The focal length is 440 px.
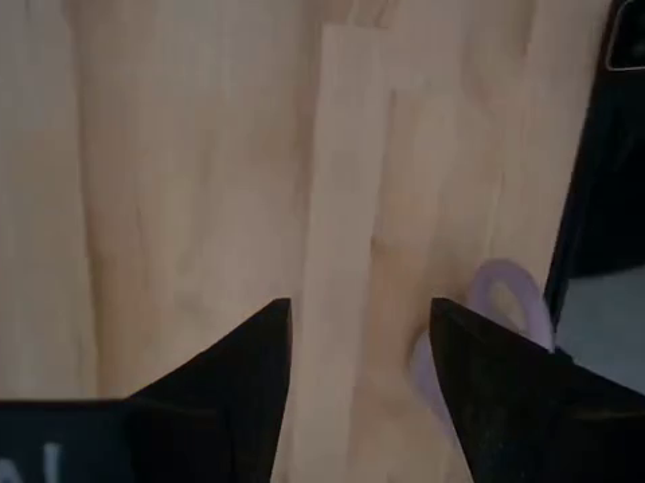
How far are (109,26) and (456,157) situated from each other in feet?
0.73

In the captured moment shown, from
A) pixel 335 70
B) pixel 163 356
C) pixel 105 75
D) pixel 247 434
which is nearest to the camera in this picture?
pixel 247 434

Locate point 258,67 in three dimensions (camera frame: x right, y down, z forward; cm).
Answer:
(-3.7, -10.2, 25.5)

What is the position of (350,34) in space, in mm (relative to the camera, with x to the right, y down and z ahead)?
(16, -124, 260)

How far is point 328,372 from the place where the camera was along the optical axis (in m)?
0.33

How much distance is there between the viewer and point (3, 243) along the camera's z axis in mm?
251

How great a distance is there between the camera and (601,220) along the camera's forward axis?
0.33m

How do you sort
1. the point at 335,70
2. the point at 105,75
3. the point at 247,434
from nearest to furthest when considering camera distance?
1. the point at 247,434
2. the point at 105,75
3. the point at 335,70

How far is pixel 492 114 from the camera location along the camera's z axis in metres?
0.30

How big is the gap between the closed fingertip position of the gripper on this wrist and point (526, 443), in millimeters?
50

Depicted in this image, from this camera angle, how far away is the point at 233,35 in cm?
24.7

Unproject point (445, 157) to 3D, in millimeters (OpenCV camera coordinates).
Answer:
(84, -57, 297)

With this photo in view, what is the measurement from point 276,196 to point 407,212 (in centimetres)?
9.3

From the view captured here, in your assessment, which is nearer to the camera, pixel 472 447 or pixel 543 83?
pixel 472 447

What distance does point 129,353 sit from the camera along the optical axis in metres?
0.29

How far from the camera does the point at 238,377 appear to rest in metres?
0.07

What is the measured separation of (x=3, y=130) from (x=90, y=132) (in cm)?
4.4

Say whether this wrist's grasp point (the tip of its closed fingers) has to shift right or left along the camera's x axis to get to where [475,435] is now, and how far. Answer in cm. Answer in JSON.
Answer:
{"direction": "right", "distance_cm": 1.8}

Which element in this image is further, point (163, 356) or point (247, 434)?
point (163, 356)

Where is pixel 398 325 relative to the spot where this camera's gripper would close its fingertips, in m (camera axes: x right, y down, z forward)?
(0.046, 0.043, 0.219)

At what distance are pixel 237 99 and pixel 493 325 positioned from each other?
21.4 cm

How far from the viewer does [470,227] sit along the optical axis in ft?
1.04

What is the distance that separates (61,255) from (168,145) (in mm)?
93

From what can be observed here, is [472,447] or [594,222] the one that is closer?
[472,447]

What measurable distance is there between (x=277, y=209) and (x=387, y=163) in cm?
7.9

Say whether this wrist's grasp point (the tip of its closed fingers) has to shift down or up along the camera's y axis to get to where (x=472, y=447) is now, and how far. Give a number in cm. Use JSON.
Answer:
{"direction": "down", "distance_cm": 2.0}

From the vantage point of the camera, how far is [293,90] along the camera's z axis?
26.3cm
